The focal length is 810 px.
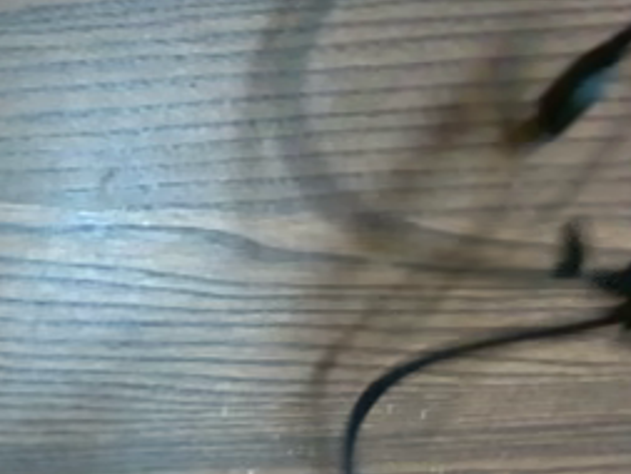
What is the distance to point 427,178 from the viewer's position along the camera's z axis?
0.964 feet

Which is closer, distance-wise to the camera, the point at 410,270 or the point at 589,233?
the point at 410,270

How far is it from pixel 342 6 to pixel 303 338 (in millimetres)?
112

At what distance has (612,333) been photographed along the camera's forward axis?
1.059ft

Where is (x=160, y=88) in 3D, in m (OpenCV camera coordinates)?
(-0.049, -0.047, 0.255)

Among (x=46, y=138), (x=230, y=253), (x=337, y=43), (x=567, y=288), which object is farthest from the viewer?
(x=567, y=288)

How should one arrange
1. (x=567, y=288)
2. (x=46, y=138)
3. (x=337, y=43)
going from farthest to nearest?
(x=567, y=288) → (x=337, y=43) → (x=46, y=138)

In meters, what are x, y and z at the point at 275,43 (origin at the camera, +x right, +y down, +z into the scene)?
(-0.014, -0.063, 0.273)

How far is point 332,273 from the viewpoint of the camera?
0.908ft

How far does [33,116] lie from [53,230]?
0.036 meters

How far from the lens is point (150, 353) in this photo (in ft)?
0.817

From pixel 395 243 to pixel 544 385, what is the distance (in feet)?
0.254

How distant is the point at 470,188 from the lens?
30.1cm

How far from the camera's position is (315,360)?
0.894ft

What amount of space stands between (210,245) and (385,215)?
0.206ft

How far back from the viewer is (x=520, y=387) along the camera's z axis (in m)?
0.305

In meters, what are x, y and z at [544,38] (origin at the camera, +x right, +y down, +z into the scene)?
(0.080, -0.071, 0.317)

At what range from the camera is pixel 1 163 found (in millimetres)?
233

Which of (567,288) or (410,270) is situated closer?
(410,270)

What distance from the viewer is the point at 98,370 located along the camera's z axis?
0.793 feet

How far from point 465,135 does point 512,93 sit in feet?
0.082

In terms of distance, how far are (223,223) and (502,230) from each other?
10.3 centimetres

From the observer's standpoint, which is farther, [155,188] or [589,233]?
[589,233]
